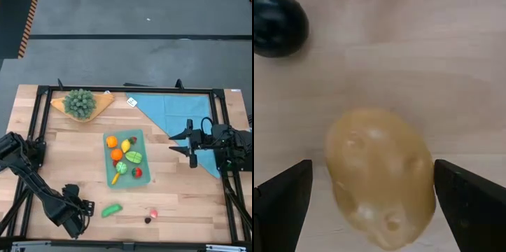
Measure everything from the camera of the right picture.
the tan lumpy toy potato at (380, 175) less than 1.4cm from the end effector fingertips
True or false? False
